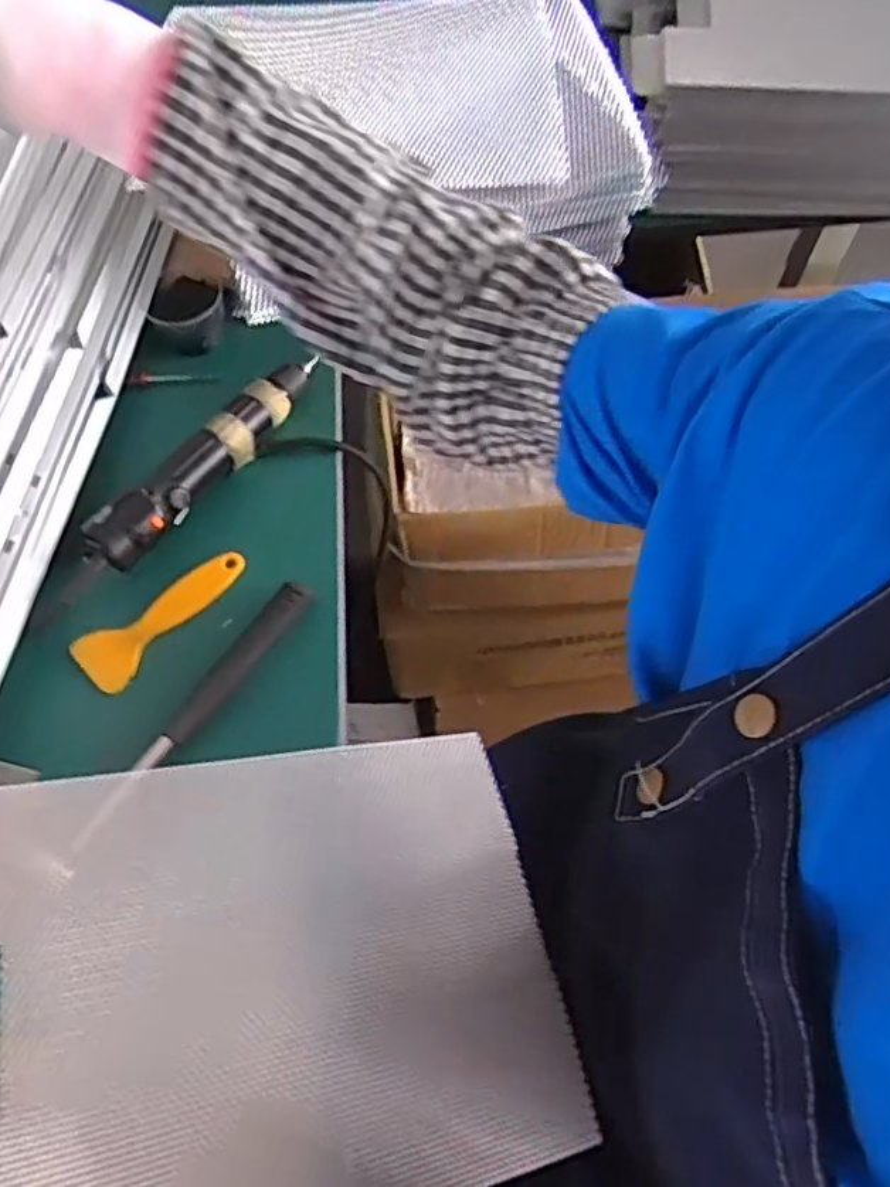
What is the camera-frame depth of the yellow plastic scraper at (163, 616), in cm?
58.9
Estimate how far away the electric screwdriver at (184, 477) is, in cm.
62.0
